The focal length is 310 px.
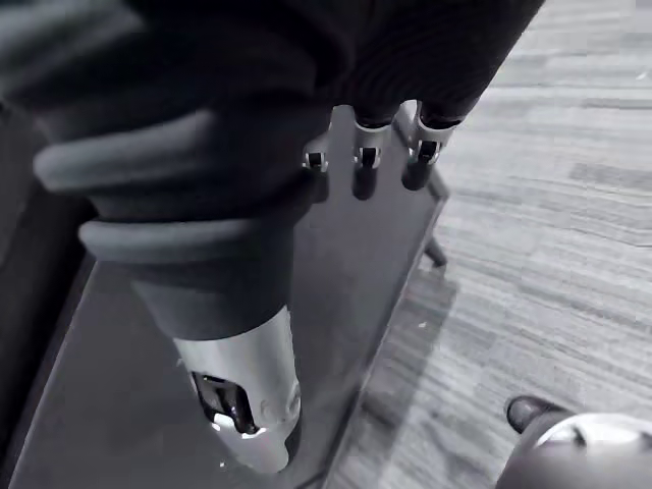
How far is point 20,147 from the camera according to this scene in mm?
93

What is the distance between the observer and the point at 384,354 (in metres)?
0.666

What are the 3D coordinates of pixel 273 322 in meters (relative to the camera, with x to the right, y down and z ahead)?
(-0.010, 0.015, 0.068)

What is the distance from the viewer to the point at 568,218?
54.2cm

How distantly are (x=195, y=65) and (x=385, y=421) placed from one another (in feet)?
2.326

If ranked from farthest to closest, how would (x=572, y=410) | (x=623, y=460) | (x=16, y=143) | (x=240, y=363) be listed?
1. (x=572, y=410)
2. (x=623, y=460)
3. (x=16, y=143)
4. (x=240, y=363)

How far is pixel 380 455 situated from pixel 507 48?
0.715m

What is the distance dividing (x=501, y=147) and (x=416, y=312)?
15.10 inches

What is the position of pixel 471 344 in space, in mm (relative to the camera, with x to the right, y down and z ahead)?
(285, 166, 574)

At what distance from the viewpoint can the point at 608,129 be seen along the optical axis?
1.777 ft

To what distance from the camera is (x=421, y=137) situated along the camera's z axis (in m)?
0.132

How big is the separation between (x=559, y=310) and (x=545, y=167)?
0.876ft

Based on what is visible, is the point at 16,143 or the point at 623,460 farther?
the point at 623,460

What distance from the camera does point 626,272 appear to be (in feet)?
1.585

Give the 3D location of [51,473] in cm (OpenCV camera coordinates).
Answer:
(-11.9, 9.7, 13.4)

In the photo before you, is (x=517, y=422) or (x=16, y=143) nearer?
(x=16, y=143)

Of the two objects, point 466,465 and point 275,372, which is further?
point 466,465

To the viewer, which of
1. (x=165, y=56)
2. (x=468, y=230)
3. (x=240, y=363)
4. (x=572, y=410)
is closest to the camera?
(x=165, y=56)

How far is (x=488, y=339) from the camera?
56.1 cm

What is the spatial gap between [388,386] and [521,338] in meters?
0.265

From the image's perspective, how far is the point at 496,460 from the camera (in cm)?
51.1

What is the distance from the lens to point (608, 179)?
1.719ft

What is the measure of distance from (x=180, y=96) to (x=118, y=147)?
13mm
